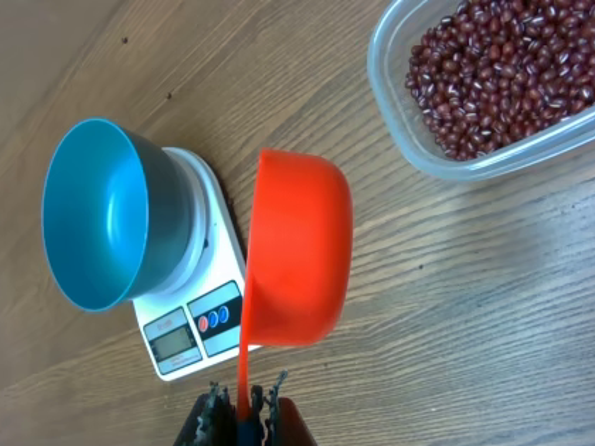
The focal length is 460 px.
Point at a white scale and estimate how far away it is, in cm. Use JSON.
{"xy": [187, 312], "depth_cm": 44.1}
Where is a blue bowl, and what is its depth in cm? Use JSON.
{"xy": [115, 200], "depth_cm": 47.0}
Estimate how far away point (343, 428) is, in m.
0.361
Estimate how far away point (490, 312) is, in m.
0.296
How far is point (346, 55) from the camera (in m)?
0.358
